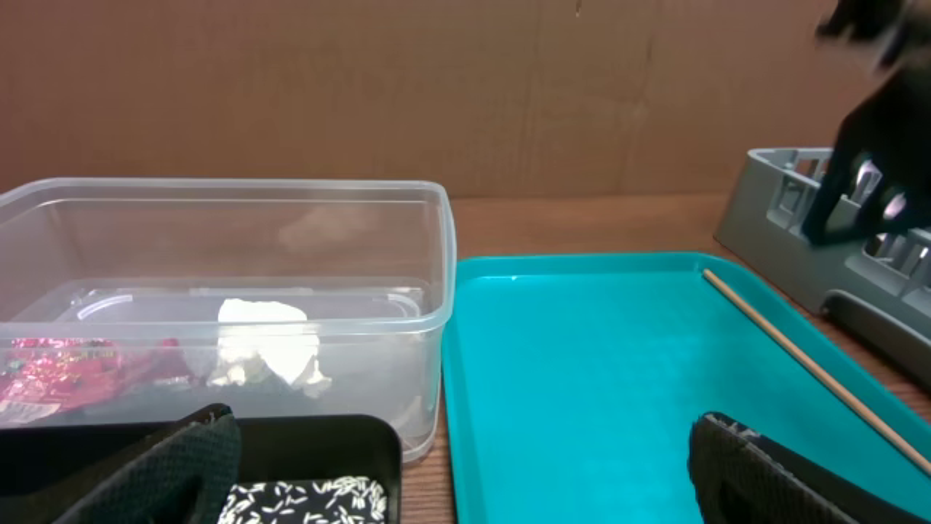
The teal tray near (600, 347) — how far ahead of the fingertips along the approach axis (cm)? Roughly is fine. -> I'd say 23 cm.
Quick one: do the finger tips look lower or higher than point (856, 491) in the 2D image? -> In the 2D image, the finger tips appear higher than point (856, 491).
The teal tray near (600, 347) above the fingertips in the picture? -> Yes.
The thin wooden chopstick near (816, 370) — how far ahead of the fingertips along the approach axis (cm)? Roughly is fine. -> I'd say 21 cm.
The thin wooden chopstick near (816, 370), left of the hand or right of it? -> Right, no doubt.
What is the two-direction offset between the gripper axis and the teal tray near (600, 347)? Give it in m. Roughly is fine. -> Aligning the claw with the teal tray near (600, 347) in the gripper frame takes 0.10 m to the right and 0.15 m down.
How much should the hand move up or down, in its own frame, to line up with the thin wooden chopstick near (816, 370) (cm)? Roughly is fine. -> The up/down move of the end effector in its own frame that lines it up with the thin wooden chopstick near (816, 370) is 15 cm down.
